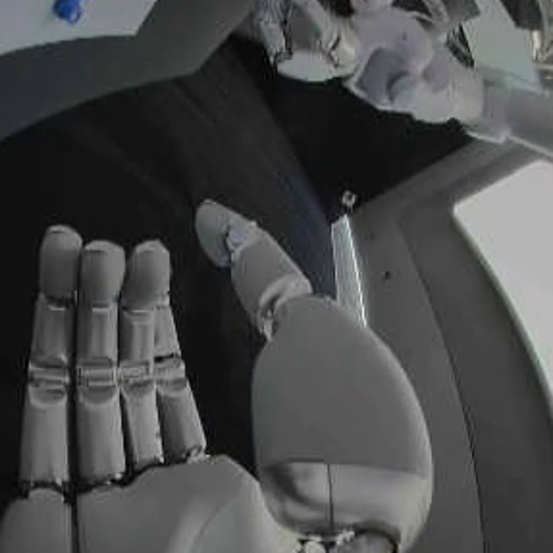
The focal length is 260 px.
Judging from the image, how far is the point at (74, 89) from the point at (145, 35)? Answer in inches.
Just about 5.1 inches.
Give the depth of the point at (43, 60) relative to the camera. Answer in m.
Estimated at 0.161 metres.
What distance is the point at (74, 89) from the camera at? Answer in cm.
Its depth is about 25.3 centimetres.
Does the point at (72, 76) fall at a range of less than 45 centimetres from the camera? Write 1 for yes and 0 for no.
1
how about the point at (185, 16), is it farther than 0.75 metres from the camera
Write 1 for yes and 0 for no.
0
